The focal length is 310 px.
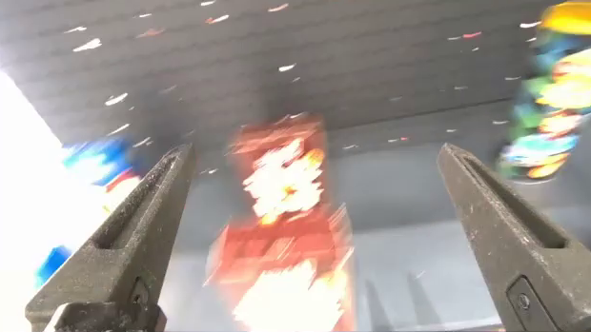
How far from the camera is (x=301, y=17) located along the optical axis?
16.82 inches

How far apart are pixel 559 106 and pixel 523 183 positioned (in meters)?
0.115

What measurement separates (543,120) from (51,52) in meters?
0.656

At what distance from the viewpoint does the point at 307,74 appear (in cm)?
47.4

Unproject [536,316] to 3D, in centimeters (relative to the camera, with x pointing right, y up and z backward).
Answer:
(5.5, -3.5, -7.0)

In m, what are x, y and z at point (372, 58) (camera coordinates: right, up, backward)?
(0.113, 0.159, -0.463)

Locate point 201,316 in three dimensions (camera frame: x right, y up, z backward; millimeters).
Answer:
(-103, -165, -334)

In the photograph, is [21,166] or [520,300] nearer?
[520,300]

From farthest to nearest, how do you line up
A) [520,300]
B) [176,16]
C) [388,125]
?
[388,125] → [176,16] → [520,300]

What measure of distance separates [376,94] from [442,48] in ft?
0.371

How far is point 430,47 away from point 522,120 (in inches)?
6.38

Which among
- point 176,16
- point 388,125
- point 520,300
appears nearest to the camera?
point 520,300

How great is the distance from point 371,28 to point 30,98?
0.521 m

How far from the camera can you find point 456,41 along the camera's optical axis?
1.475 ft

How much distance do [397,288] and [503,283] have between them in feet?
0.888

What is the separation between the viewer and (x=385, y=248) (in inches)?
14.47

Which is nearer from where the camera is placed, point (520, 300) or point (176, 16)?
point (520, 300)

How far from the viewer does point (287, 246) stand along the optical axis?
209 mm

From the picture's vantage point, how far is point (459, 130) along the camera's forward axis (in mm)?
503

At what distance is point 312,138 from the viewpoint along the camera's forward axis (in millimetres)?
315

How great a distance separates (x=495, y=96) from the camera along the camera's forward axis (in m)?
0.514

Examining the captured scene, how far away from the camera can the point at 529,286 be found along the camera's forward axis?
0.072 metres
